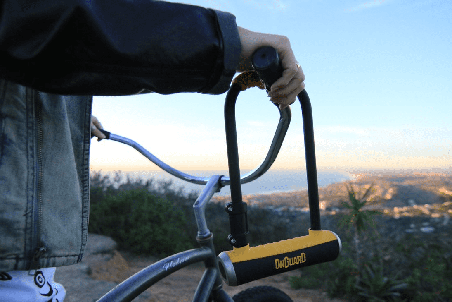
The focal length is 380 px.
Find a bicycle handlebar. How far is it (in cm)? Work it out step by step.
Position in the image: (224, 179)
Edges: (106, 138), (279, 149)
Apparent size = sqrt((279 - 106)^2 + (149 - 138)^2) = 173 px
Actual size ≈ 47.6 cm
Depth = focal length * actual size / apparent size = 380 * 47.6 / 173 = 104.6 cm
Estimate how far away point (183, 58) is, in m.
0.62
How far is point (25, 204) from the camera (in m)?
0.65
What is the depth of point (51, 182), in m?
0.70
